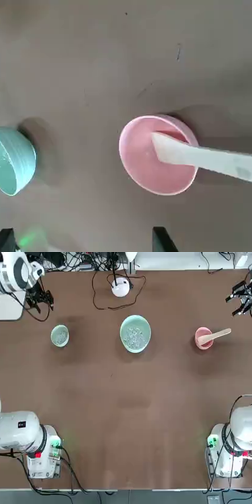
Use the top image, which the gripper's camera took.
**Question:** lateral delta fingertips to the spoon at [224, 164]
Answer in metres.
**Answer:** Right 0.136m.

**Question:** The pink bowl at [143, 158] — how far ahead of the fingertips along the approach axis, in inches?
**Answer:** 8.9in.

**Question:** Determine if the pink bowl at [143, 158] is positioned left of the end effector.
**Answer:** No.

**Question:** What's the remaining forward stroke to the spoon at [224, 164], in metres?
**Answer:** 0.085m.

